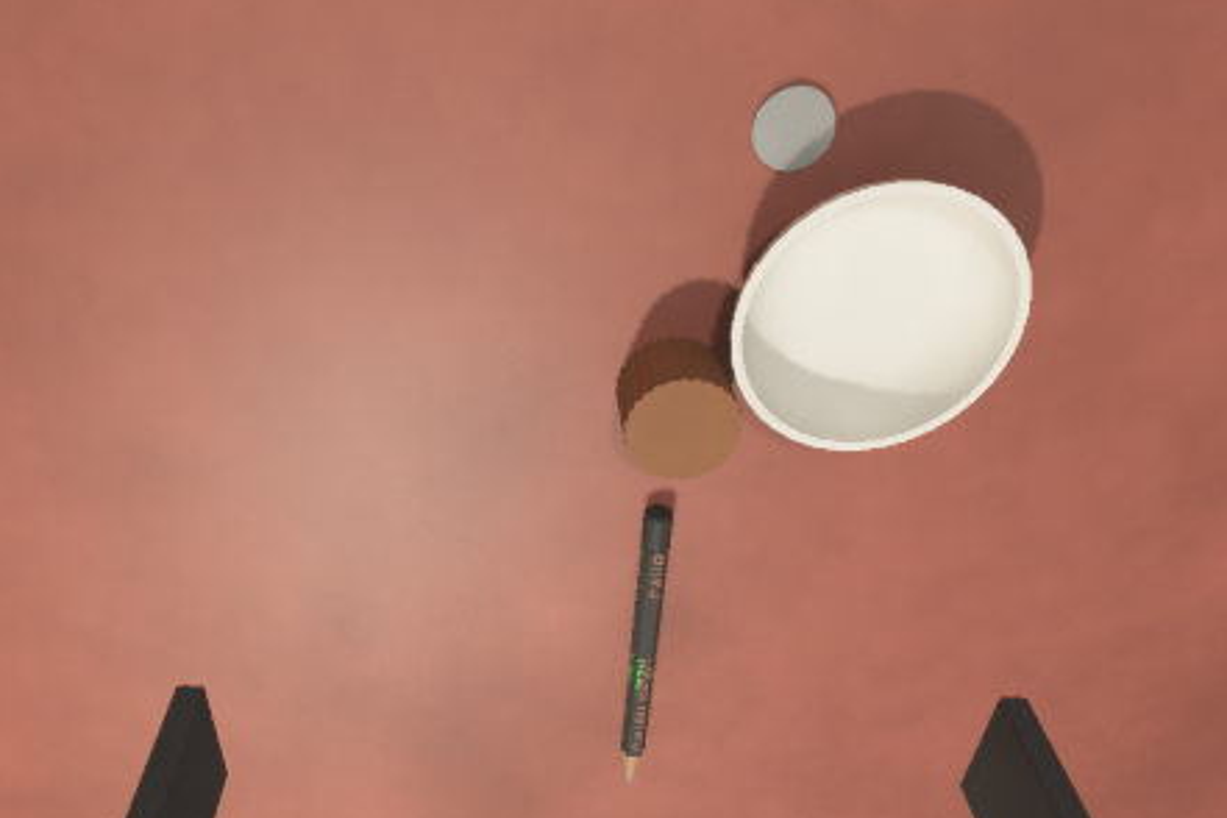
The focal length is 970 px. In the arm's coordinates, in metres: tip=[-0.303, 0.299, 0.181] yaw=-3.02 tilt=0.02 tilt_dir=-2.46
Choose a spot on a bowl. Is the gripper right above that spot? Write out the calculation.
Bowl: at (880, 315)
Going straight down, the gripper lands at: (547, 197)
Gap right in the picture: about 0.103 m
Gap up in the picture: about -0.034 m
Picture right, in the arm's axes = (cos(yaw), sin(yaw)) = (cos(-3.02), sin(-3.02)) = (-0.993, -0.121)
Picture up, in the arm's axes = (-sin(yaw), cos(yaw)) = (0.121, -0.993)
Move = gap right * picture right + gap up * picture up = 0.103 * (-0.993, -0.121) + (-0.034) * (0.121, -0.993) = (-0.106, 0.021) m
New position = tip + move = (-0.303, 0.299) + (-0.106, 0.021) = (-0.409, 0.320) m
Length of the move = sqrt((-0.106)^2 + 0.021^2) = 0.108 m
Lined up (within 0.02 m)? 0.108 >= 0.02, so no
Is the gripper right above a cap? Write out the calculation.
Cap: at (677, 410)
Going straight down, the gripper lands at: (547, 197)
Gap right in the picture: about 0.039 m
Gap up in the picture: about -0.054 m
Picture right, in the arm's axes = (cos(yaw), sin(yaw)) = (cos(-3.02), sin(-3.02)) = (-0.993, -0.121)
Picture up, in the arm's axes = (-sin(yaw), cos(yaw)) = (0.121, -0.993)
Move = gap right * picture right + gap up * picture up = 0.039 * (-0.993, -0.121) + (-0.054) * (0.121, -0.993) = (-0.045, 0.049) m
New position = tip + move = (-0.303, 0.299) + (-0.045, 0.049) = (-0.348, 0.348) m
Length of the move = sqrt((-0.045)^2 + 0.049^2) = 0.067 m
Lined up (within 0.02 m)? 0.067 >= 0.02, so no
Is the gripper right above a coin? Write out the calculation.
Coin: at (794, 126)
Going straight down, the gripper lands at: (547, 197)
Gap right in the picture: about 0.066 m
Gap up in the picture: about 0.021 m
Picture right, in the arm's axes = (cos(yaw), sin(yaw)) = (cos(-3.02), sin(-3.02)) = (-0.993, -0.121)
Picture up, in the arm's axes = (-sin(yaw), cos(yaw)) = (0.121, -0.993)
Move = gap right * picture right + gap up * picture up = 0.066 * (-0.993, -0.121) + 0.021 * (0.121, -0.993) = (-0.063, -0.029) m
New position = tip + move = (-0.303, 0.299) + (-0.063, -0.029) = (-0.366, 0.270) m
Length of the move = sqrt((-0.063)^2 + (-0.029)^2) = 0.069 m
Lined up (within 0.02 m)? 0.069 >= 0.02, so no
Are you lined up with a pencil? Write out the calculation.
Pencil: at (646, 630)
Going straight down, the gripper lands at: (547, 197)
Gap right in the picture: about 0.041 m
Gap up in the picture: about -0.161 m
Picture right, in the arm's axes = (cos(yaw), sin(yaw)) = (cos(-3.02), sin(-3.02)) = (-0.993, -0.121)
Picture up, in the arm's axes = (-sin(yaw), cos(yaw)) = (0.121, -0.993)
Move = gap right * picture right + gap up * picture up = 0.041 * (-0.993, -0.121) + (-0.161) * (0.121, -0.993) = (-0.060, 0.155) m
New position = tip + move = (-0.303, 0.299) + (-0.060, 0.155) = (-0.363, 0.454) m
Length of the move = sqrt((-0.060)^2 + 0.155^2) = 0.166 m
Lined up (within 0.02 m)? 0.166 >= 0.02, so no
